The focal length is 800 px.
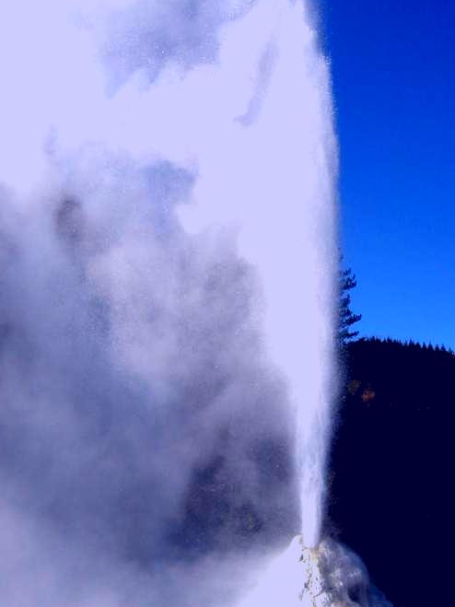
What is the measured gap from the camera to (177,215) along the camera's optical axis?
12.1m

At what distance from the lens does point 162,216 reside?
39.8ft

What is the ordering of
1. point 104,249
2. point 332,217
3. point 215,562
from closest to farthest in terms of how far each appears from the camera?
point 332,217
point 215,562
point 104,249

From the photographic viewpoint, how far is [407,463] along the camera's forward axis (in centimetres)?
1033

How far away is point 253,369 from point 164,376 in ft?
4.11

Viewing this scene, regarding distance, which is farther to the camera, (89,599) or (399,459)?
(399,459)

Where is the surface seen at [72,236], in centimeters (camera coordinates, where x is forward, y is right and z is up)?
(1180, -225, 97)

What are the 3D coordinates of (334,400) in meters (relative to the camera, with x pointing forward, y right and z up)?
(7.77, 1.05, -0.94)

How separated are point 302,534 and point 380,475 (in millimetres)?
3289

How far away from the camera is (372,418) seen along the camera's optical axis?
425 inches

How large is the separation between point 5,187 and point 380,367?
658 centimetres

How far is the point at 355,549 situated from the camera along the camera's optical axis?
9.70m

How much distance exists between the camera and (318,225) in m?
7.74

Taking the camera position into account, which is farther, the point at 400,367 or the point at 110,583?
the point at 400,367

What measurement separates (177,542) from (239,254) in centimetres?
399

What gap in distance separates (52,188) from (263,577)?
663cm

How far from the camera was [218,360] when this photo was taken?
37.7 ft

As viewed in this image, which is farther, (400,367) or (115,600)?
(400,367)

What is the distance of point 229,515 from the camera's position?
10316 mm

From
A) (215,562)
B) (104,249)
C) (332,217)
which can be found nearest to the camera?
(332,217)

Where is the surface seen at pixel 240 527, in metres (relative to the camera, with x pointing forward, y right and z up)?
(10.14, 0.17, -2.83)

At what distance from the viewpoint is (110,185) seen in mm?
12290

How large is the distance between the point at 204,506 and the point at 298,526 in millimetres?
1343
